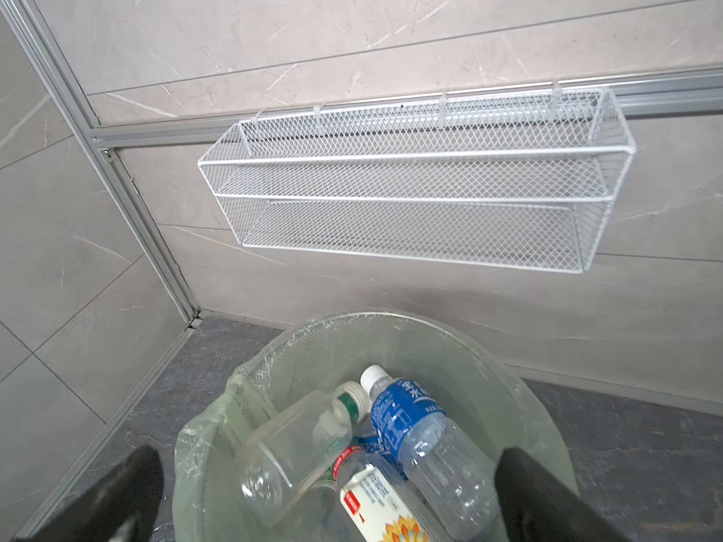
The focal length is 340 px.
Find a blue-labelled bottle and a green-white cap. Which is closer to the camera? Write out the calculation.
Blue-labelled bottle: pixel (419, 425), depth ≈ 31.0 cm
Green-white cap: pixel (353, 400), depth ≈ 37.1 cm
Depths: 31.0 < 37.1
Closer to the camera: blue-labelled bottle
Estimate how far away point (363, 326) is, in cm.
36.2
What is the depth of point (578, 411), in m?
0.519
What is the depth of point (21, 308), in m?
0.569
